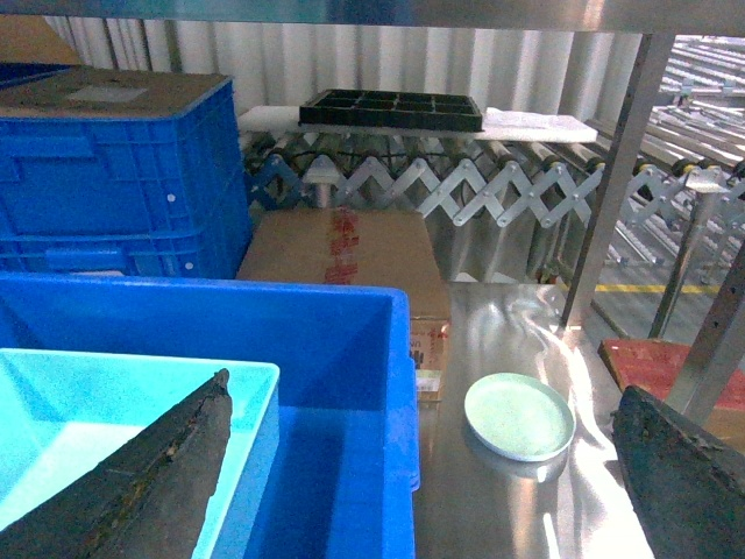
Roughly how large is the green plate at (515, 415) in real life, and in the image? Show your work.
Actual size: about 18.0 cm
Edge pixels: (471, 388), (565, 445)
Apparent size = sqrt((565 - 471)^2 + (445 - 388)^2) = 110 px
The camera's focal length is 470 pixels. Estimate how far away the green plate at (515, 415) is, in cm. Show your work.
Distance from the camera = focal length * actual size / apparent size = 470 * 18.0 / 110 = 76.9 cm
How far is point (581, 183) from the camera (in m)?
1.080
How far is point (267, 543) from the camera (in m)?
0.443
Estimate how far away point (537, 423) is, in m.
0.798
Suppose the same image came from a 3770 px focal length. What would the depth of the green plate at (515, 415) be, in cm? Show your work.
Distance from the camera = focal length * actual size / apparent size = 3770 * 18.0 / 110 = 616.9 cm
